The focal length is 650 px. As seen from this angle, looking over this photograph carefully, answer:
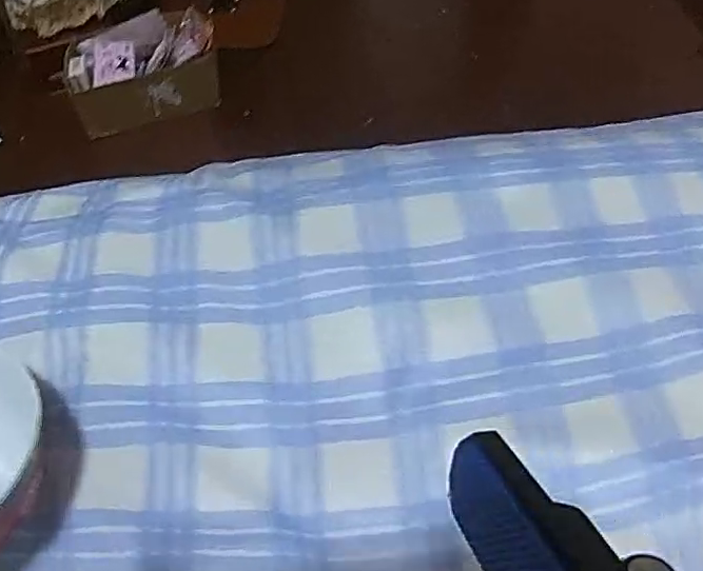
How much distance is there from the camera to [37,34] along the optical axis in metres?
0.986

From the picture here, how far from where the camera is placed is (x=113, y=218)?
31.8cm

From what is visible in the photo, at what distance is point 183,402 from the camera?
261 mm

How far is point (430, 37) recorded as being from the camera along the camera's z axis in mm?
1152

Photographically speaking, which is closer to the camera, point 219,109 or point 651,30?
point 219,109

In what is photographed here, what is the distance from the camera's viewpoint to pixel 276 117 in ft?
3.293

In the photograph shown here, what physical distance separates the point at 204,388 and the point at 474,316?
0.119 m

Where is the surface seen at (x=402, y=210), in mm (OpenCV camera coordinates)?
(25, -36, 313)

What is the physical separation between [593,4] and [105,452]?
1.379m

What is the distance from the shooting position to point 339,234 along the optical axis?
0.304m

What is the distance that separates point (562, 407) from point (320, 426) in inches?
3.94

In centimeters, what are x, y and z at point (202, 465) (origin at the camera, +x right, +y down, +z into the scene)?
(-5.6, 7.1, 24.6)

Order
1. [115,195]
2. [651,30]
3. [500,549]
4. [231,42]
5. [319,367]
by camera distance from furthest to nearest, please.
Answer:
[651,30] > [231,42] > [115,195] > [319,367] > [500,549]

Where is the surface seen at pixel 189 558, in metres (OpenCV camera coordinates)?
(-0.055, 0.101, 0.219)

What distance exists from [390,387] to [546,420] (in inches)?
2.63

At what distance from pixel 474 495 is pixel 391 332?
0.569 ft

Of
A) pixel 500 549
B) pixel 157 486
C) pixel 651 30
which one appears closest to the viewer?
pixel 500 549

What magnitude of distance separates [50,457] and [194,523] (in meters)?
0.070

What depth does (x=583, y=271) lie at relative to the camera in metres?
0.291

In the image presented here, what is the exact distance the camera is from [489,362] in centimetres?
26.9

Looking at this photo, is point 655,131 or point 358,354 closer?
point 358,354

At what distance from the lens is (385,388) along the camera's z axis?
0.876ft

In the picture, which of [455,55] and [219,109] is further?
[455,55]
